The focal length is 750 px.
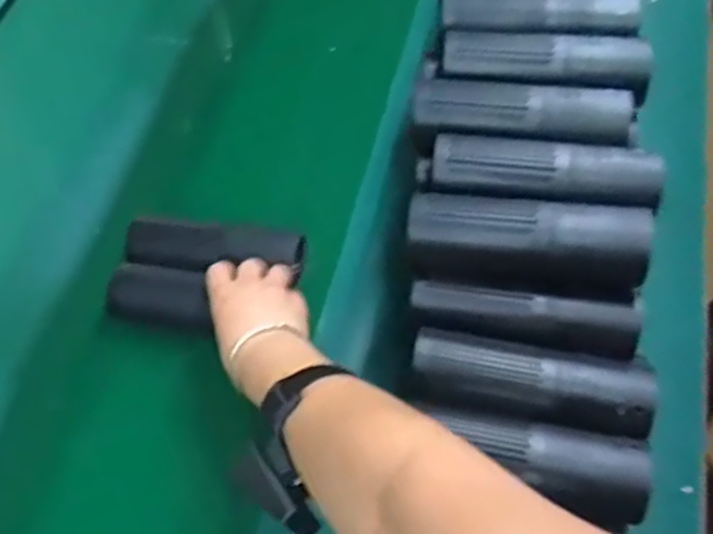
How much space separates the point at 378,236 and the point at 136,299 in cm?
23.3

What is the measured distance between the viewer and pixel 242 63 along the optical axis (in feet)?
2.864

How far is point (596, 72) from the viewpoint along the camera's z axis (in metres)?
0.578

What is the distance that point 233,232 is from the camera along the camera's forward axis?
69.4 cm

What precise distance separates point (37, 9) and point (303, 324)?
2.339 feet

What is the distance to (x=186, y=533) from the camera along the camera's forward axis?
597 mm

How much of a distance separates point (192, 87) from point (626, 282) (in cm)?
54.4

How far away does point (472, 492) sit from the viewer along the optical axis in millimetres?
318

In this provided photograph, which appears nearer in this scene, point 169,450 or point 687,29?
point 169,450

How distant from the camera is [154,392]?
0.665 meters

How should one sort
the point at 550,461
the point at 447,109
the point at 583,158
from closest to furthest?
the point at 550,461 < the point at 583,158 < the point at 447,109

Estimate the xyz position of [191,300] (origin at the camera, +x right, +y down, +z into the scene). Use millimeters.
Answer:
(-150, 30, 677)

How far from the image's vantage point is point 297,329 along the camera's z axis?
57.2cm

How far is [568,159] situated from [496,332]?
0.134 meters

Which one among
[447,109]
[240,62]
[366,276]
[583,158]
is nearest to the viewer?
[583,158]

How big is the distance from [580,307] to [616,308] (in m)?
0.024

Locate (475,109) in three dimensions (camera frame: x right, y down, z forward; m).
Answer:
(0.092, -0.122, 0.577)

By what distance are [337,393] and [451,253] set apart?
0.484ft

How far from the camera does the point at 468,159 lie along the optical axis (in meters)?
0.544

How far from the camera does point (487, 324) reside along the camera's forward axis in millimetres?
546

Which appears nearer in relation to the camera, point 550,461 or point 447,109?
point 550,461

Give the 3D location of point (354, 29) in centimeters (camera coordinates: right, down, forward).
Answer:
(-0.2, -28.2, 88.5)

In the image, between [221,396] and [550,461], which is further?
[221,396]
